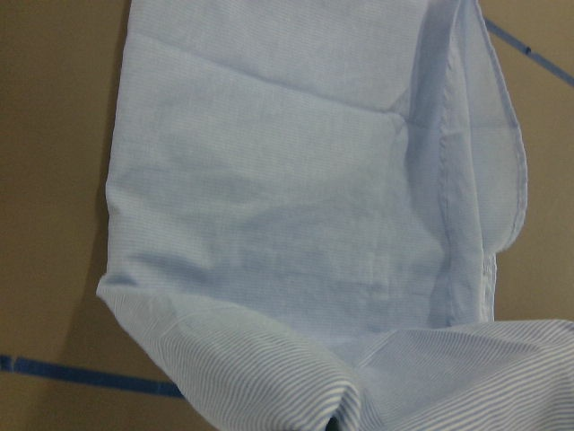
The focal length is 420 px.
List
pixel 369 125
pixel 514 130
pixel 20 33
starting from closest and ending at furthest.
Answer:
pixel 20 33 < pixel 369 125 < pixel 514 130

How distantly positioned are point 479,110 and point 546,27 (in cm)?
15.9

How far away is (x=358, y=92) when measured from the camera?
353 millimetres

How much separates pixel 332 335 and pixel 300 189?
0.120 m

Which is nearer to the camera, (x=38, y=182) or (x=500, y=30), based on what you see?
(x=38, y=182)

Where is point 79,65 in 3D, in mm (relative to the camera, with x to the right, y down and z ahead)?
(-139, -102, 279)

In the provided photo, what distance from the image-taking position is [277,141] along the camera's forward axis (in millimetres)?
322

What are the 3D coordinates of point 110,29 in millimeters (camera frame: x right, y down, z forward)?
(-121, -130, 286)

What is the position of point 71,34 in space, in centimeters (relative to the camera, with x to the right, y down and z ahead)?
(-14.5, -12.3, 27.8)

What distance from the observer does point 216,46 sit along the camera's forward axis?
0.993 ft

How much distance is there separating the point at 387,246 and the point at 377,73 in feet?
0.492

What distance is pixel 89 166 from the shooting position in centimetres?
28.5

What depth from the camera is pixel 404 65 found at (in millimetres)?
371

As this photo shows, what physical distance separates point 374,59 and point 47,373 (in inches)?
13.64

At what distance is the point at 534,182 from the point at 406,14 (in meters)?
0.225

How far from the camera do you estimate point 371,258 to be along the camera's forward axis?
1.171 feet

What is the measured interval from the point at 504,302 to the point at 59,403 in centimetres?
40.7

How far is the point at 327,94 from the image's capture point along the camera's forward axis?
342 mm

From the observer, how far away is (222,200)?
303 millimetres

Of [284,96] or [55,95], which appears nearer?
[55,95]

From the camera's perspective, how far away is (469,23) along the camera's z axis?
0.384 metres

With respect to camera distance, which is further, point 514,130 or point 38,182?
point 514,130

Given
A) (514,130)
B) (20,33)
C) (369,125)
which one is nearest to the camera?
(20,33)
